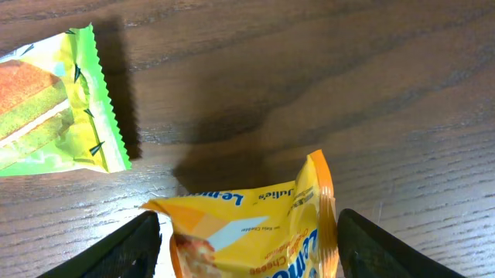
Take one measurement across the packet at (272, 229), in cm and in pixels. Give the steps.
Physical span ≈ 5.8 cm
Edges: (171, 259), (334, 211)
Span in the image = √((334 - 171)² + (259 - 211)²) = 170 px
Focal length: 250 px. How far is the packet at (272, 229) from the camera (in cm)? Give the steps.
Depth = focal length · physical span / span in the image = 250 · 5.8 / 170 = 8.5 cm
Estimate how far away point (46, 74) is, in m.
0.09
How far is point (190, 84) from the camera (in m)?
0.11
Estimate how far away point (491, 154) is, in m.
0.12
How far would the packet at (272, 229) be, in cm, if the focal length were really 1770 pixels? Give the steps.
Depth = focal length · physical span / span in the image = 1770 · 5.8 / 170 = 60.4 cm
